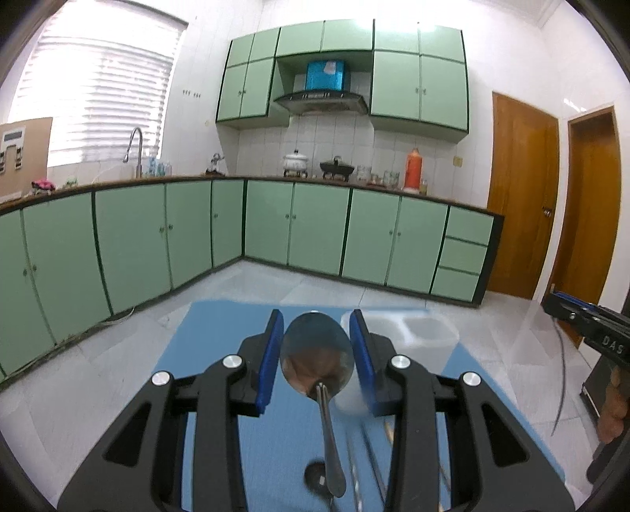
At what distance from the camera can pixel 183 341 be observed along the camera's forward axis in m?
0.364

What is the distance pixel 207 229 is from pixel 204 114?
4.083ft

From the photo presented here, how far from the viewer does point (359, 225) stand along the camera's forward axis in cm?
178.6

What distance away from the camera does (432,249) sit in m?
1.640

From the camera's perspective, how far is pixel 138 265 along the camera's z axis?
44.42 inches

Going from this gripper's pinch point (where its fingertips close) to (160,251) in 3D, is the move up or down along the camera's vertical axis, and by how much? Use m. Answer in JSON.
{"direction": "up", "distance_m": 0.079}

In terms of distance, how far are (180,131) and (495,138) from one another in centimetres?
291.8

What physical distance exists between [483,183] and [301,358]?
95.60 inches

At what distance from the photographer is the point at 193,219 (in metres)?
1.518

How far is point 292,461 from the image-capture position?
0.197m

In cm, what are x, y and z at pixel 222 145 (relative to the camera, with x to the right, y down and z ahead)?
(-102.4, -122.5, 227.3)

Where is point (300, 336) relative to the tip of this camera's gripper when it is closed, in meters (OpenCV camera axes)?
(-0.008, 0.003, -0.016)

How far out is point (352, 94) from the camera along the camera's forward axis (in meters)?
1.581

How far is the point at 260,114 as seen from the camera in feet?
6.225

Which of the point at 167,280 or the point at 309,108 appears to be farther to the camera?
the point at 309,108

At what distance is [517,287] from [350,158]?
223.2 cm

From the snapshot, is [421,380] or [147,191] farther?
[147,191]

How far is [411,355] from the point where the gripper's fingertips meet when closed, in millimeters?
179

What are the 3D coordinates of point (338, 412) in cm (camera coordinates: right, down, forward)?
(2.8, 20.4, 27.4)

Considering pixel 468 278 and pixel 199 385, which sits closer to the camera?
pixel 199 385

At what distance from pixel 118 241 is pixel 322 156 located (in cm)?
193.8

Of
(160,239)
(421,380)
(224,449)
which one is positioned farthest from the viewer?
(160,239)

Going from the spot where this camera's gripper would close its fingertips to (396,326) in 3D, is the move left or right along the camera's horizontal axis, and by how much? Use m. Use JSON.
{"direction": "right", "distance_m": 0.098}

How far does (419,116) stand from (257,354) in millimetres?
1953

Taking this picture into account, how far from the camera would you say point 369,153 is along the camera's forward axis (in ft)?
6.912

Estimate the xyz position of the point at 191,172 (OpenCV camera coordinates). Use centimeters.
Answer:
(-118.7, -81.3, 197.2)

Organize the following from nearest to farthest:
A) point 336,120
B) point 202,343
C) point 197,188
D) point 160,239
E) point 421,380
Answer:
point 421,380
point 202,343
point 160,239
point 197,188
point 336,120
